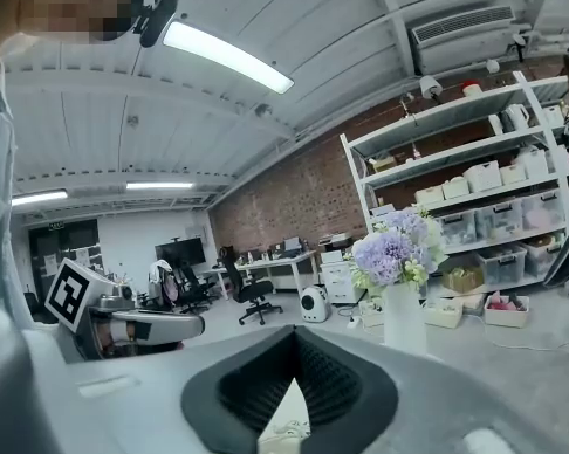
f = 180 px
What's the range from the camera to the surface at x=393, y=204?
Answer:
6.5 ft
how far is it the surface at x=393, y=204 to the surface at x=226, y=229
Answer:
13.2 ft
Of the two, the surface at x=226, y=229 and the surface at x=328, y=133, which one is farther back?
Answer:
the surface at x=226, y=229
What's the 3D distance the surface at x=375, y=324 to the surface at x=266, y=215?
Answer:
9.1 ft
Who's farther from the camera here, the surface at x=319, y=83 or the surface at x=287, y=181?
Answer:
the surface at x=287, y=181
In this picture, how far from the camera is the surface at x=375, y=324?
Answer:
4.7 ft
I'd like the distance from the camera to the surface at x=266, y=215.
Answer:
11.9 ft
